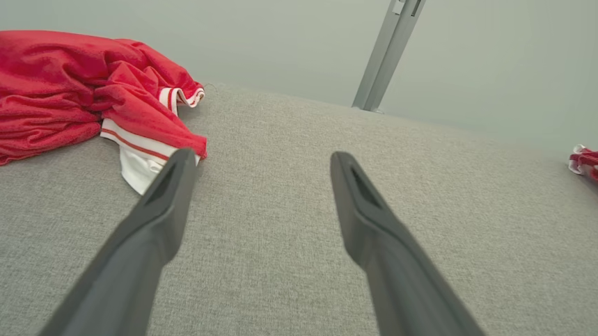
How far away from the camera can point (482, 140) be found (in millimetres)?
487

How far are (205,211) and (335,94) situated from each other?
1.863ft

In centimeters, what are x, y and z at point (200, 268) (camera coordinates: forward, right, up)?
(21.3, -6.2, -6.4)

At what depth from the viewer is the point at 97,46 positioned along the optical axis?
25.3 cm

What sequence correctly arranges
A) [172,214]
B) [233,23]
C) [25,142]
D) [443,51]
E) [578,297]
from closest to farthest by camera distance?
[172,214], [25,142], [578,297], [233,23], [443,51]

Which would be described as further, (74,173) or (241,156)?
(241,156)

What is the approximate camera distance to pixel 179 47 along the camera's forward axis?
60.0 centimetres

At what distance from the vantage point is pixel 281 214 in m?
0.27

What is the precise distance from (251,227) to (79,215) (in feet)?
0.39

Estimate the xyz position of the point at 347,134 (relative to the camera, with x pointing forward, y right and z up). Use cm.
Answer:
(40.0, 5.5, 3.9)

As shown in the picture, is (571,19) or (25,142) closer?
(25,142)

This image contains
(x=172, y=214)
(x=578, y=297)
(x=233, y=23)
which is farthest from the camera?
(x=233, y=23)

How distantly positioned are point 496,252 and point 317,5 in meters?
0.50

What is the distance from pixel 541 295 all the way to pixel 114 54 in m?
0.39

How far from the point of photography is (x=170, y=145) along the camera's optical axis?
0.22m

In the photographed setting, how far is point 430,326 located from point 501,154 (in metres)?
0.46

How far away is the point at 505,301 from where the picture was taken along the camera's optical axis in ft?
0.86

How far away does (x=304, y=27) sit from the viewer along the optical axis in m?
0.64

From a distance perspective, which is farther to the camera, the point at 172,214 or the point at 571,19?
the point at 571,19

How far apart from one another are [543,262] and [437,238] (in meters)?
0.10

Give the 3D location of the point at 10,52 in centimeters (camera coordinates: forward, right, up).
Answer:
(22.0, -21.7, 8.7)

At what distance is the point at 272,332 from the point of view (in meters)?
0.20

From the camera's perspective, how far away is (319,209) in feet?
0.93
